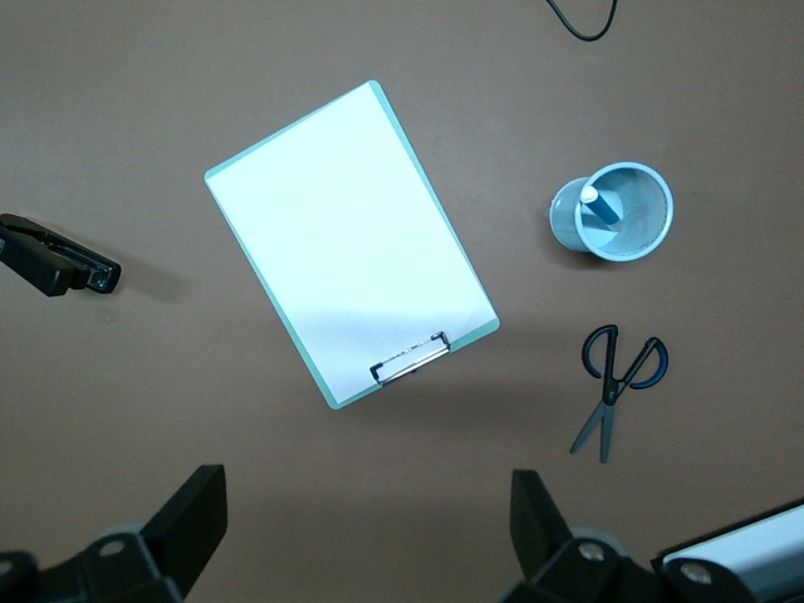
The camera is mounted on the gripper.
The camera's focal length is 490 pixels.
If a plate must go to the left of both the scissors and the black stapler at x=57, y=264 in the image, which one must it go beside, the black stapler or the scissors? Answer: the black stapler
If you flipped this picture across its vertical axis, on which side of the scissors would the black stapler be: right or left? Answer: right
